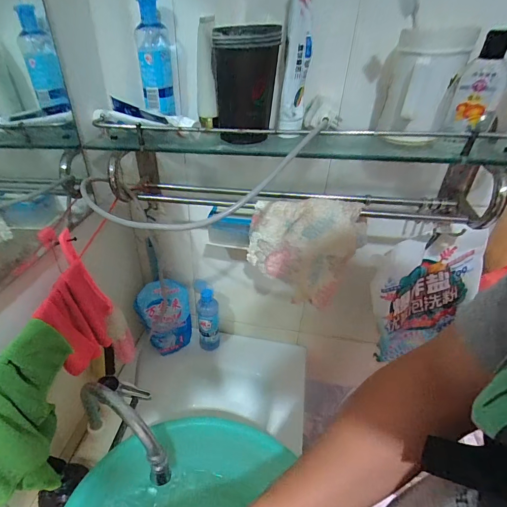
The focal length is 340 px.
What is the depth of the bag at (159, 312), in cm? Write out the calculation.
Edge pixels: (163, 278), (163, 355)
Real size ≈ 18.1 cm
Size in the image = 355 − 278 = 77 px
Distance from the camera = focal length × real size / size in the image = 340 × 18.1 / 77 = 79.9 cm
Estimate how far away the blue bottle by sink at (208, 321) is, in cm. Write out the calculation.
Edge pixels: (206, 285), (210, 350)
Real size ≈ 15.3 cm
Size in the image = √((210 − 206)² + (350 − 285)²) = 65 px
Distance from the camera = focal length × real size / size in the image = 340 × 15.3 / 65 = 80.0 cm
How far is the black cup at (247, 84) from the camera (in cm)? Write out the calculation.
Edge pixels: (246, 25), (246, 144)
Real size ≈ 16.2 cm
Size in the image = 144 − 25 = 119 px
Distance from the camera = focal length × real size / size in the image = 340 × 16.2 / 119 = 46.3 cm
